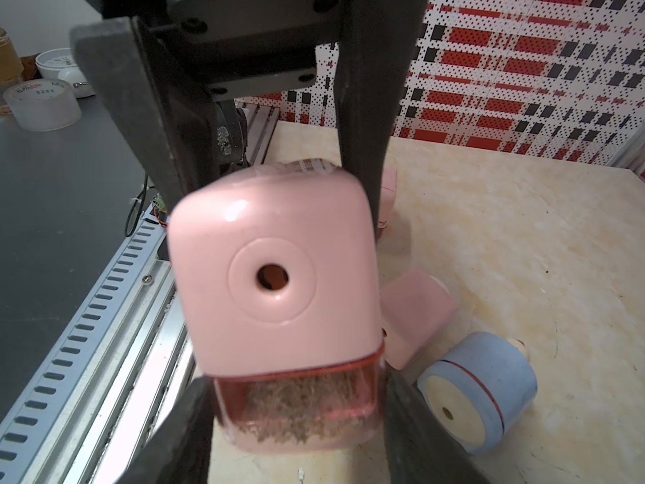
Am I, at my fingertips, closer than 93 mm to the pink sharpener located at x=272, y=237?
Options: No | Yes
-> Yes
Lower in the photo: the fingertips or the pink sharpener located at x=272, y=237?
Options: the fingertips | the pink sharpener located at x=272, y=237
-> the fingertips
